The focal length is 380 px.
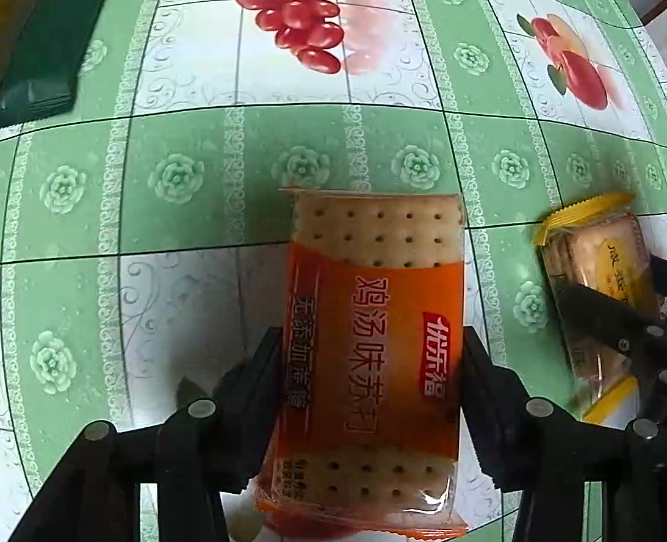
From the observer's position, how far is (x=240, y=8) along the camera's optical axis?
143mm

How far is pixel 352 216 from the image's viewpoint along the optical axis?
11.2 cm

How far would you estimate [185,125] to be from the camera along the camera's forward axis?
131mm

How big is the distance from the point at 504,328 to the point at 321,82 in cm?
12.9

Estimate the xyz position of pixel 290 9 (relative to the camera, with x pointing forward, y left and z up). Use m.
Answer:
(0.148, 0.024, 0.124)

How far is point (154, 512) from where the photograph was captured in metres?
0.106

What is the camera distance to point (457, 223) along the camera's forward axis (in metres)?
0.109

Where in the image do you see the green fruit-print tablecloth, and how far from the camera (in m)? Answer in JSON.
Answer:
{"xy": [363, 113], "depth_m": 0.146}

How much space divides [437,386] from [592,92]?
0.741 ft

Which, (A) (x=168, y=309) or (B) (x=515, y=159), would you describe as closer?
(A) (x=168, y=309)

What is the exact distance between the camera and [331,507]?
0.092 metres

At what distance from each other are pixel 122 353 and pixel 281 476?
0.220 ft

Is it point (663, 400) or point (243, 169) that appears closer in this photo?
point (663, 400)

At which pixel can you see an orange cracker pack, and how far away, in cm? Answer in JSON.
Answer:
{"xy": [373, 326], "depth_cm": 10.3}

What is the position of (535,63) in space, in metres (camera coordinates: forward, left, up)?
(0.177, -0.120, 0.124)

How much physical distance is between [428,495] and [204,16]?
0.676 feet

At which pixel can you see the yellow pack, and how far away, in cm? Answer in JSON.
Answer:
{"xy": [601, 247], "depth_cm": 13.5}

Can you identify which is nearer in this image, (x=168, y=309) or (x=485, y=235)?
(x=168, y=309)

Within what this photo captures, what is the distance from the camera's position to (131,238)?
0.121 metres

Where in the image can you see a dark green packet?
(52, 52)

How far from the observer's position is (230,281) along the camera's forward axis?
0.414 feet
